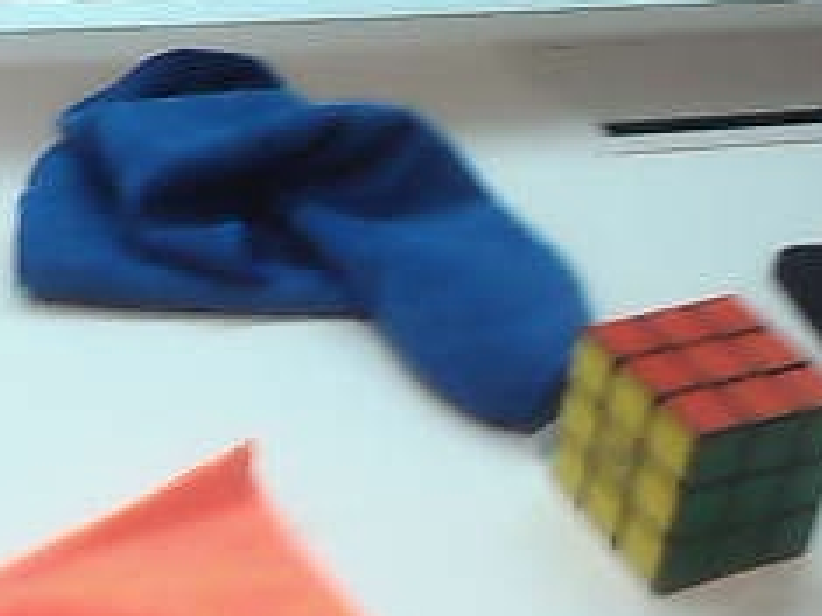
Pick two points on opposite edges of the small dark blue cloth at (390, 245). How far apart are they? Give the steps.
Physical size ≈ 21.3 cm
Endpoints: (46, 150), (582, 299)
Size in pixels = √((582 − 46)² + (299 − 150)²) = 556 px
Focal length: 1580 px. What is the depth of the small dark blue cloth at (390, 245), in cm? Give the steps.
Distance from the camera = focal length × physical size ÷ size in pixels = 1580 × 21.3 ÷ 556 = 60.5 cm
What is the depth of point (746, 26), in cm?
82.7
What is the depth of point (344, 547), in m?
0.469
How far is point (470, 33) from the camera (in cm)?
79.9
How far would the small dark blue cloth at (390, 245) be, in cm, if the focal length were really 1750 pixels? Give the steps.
Distance from the camera = focal length × physical size ÷ size in pixels = 1750 × 21.3 ÷ 556 = 67.0 cm
